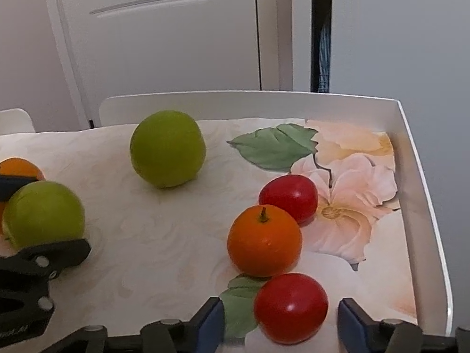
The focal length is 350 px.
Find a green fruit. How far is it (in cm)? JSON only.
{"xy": [168, 148], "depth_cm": 21.5}
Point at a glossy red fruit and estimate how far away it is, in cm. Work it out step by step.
Pixel: (291, 306)
Edge pixels: (260, 326), (323, 288)
Apparent span = √((323 − 260)² + (326 − 288)²) = 74 px
Actual span ≈ 3.2 cm
Depth = focal length × actual span / apparent span = 350 × 3.2 / 74 = 15.1 cm
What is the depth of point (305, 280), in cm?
15.3
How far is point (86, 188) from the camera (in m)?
0.248
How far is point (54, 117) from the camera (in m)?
1.157
